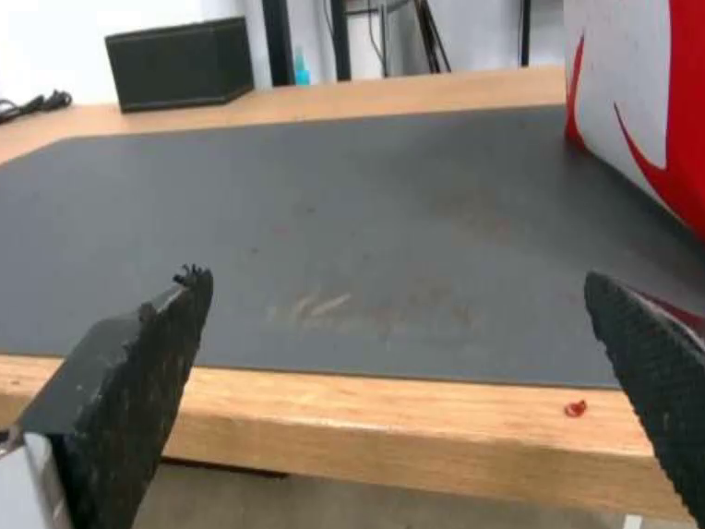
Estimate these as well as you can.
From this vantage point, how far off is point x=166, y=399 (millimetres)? roughly 99 mm
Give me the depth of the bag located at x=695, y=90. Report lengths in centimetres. roughly 20.5 cm
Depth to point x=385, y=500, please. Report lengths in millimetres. roughly 1106 mm
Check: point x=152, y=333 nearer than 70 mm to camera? no
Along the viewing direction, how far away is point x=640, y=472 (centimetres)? roughly 16.3 cm
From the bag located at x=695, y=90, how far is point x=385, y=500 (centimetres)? roughly 103.5 cm
